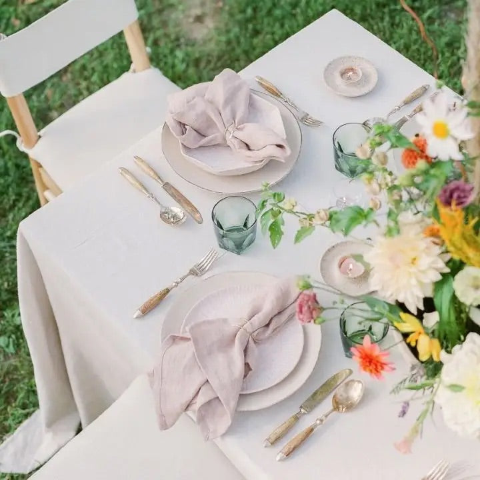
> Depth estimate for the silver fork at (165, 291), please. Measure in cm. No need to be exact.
The camera is 203 centimeters from the silver fork at (165, 291).
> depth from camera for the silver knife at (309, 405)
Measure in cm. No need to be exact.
It's roughly 190 centimeters from the lens.
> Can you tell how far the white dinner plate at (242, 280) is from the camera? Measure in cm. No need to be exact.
Close to 203 centimeters.
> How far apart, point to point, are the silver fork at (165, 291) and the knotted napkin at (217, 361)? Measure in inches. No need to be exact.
Looks like 7 inches.
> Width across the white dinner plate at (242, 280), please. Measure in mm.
I'd say 255 millimeters.
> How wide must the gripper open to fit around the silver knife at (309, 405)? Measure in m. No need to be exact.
Around 0.02 meters, I'd say.
